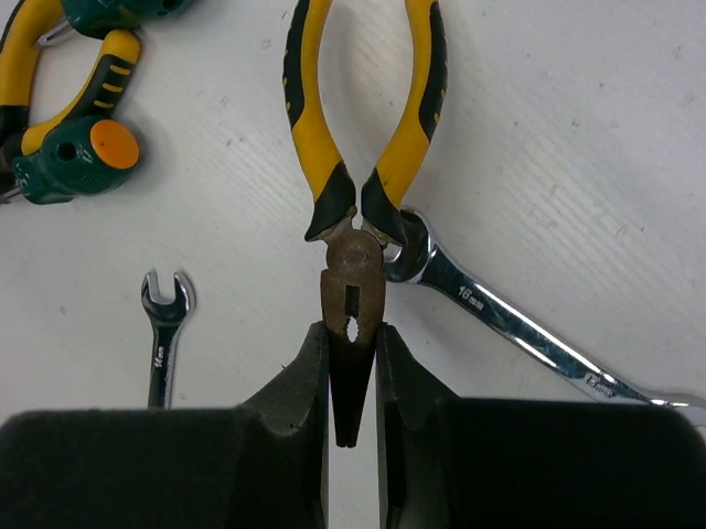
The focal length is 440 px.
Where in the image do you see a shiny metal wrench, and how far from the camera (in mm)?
(519, 325), 182 mm

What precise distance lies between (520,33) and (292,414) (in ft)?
0.52

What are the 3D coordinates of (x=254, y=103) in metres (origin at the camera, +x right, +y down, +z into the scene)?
(-0.046, -0.072, 0.190)

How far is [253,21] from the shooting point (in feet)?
0.60

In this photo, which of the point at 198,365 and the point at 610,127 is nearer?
the point at 610,127

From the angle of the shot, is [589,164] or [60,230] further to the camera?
[60,230]

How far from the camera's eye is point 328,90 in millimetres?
181

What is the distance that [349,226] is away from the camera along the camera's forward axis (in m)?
0.14

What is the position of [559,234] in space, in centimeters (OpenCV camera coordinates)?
(8.0, -1.3, 17.1)

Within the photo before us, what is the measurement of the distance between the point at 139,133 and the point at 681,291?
0.801ft

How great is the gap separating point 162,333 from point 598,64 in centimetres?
22.8

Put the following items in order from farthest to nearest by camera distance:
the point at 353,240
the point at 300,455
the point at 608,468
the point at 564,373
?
the point at 564,373 > the point at 353,240 > the point at 300,455 > the point at 608,468

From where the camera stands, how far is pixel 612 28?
0.15m

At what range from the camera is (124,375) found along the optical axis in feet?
0.79

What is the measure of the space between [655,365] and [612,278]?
0.04m

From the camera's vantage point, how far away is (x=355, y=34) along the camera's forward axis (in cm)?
17.4

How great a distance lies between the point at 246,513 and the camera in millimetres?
43

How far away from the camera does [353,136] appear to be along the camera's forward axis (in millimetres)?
183
